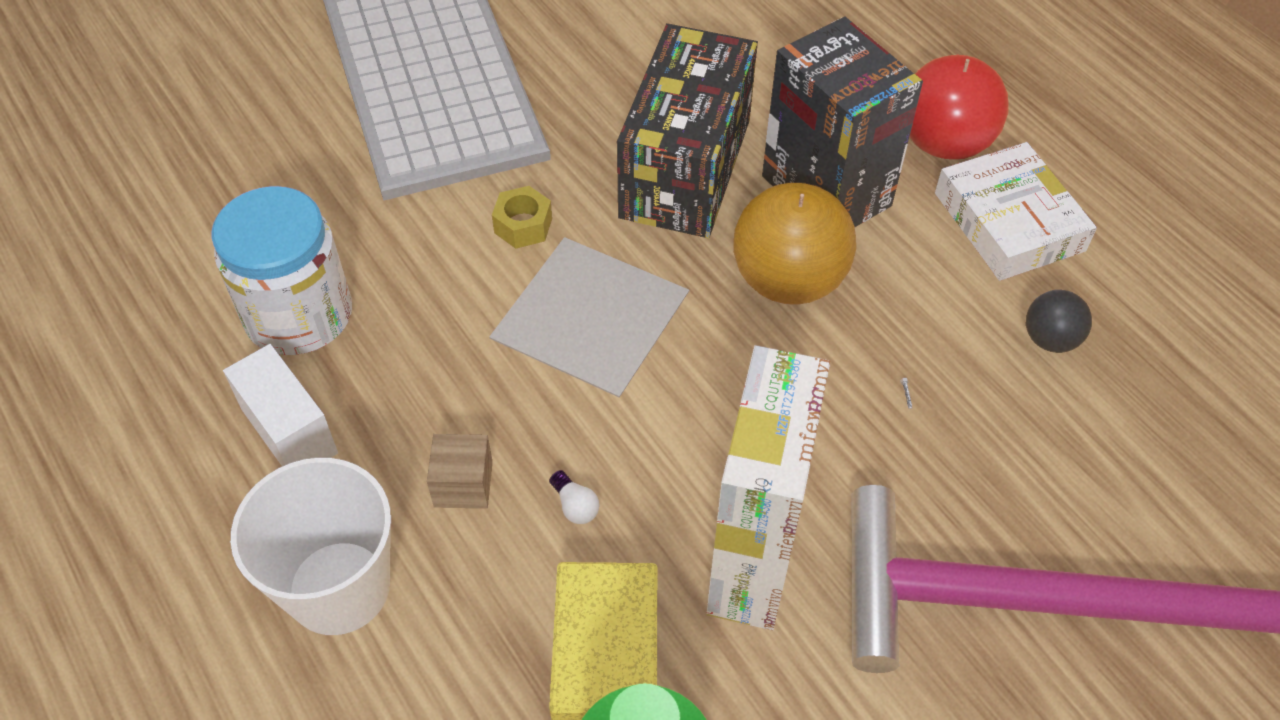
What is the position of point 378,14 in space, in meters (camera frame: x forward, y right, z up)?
(1.032, -0.215, 0.285)

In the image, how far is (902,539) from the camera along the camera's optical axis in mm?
777

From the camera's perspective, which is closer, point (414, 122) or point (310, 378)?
point (310, 378)

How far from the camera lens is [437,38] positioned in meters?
1.015

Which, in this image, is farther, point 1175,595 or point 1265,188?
point 1265,188

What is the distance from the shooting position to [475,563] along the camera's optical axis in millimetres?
767

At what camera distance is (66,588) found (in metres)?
0.756

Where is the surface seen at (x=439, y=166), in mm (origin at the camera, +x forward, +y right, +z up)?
(938, -150, 145)

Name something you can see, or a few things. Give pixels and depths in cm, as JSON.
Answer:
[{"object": "block", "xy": [280, 408], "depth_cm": 77.6}, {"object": "ball", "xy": [1058, 321], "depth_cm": 82.7}]

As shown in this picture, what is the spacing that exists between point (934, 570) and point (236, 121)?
0.631m

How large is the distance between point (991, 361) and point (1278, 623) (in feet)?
0.780

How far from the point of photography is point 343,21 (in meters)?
1.027

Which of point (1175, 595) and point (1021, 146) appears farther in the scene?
point (1021, 146)

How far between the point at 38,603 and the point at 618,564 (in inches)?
13.77

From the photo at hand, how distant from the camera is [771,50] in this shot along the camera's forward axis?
1033mm

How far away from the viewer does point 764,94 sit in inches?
39.50

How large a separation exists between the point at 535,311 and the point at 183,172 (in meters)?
0.305

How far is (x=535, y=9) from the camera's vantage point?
1062 millimetres
